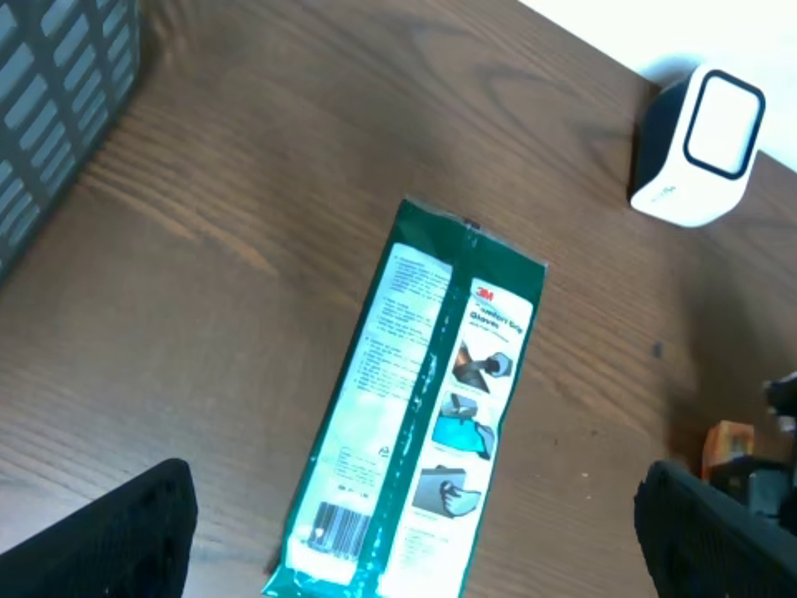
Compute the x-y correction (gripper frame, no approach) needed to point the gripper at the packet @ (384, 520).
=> 1.9 centimeters left and 22.7 centimeters down.
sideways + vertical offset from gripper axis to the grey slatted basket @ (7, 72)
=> 15.8 centimeters left and 6.0 centimeters up.
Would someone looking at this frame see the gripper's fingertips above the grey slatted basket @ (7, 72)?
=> No.
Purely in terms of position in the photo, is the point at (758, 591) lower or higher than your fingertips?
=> Lower.
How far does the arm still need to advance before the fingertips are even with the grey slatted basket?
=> Approximately 15.5 centimeters.
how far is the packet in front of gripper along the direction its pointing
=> Approximately 19.5 centimeters.
